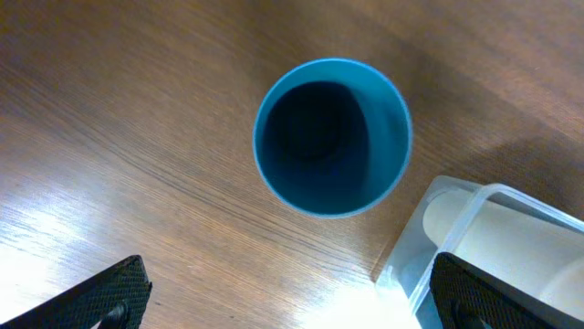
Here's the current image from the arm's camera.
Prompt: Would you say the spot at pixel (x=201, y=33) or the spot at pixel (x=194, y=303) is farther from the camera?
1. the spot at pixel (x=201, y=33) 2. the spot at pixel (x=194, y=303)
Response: 2

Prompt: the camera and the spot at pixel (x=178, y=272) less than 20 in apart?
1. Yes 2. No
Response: 1

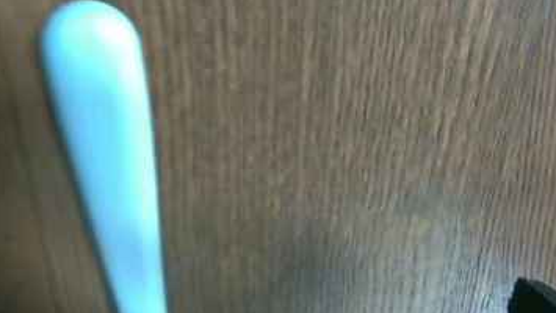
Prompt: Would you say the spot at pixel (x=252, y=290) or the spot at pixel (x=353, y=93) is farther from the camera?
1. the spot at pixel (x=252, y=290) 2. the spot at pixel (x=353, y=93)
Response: 1

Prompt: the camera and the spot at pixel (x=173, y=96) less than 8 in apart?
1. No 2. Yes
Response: 2

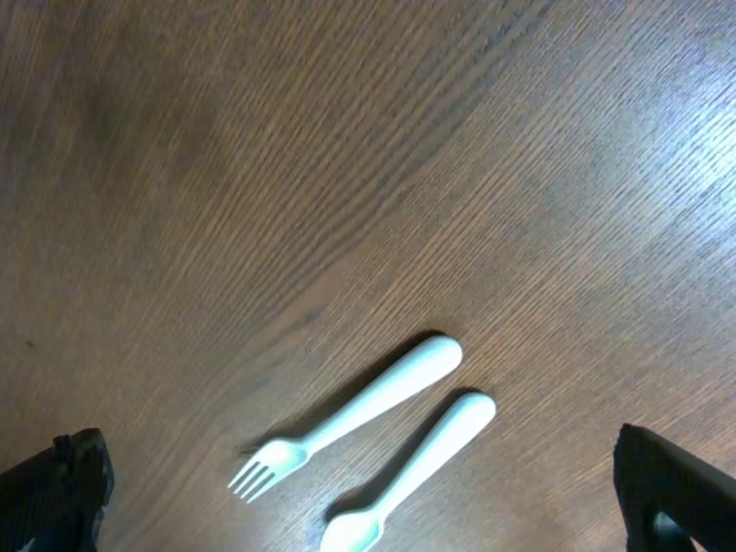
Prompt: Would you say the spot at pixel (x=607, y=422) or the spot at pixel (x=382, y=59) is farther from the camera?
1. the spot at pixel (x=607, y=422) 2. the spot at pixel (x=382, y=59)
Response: 1

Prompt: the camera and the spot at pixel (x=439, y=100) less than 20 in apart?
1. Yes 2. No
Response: 1

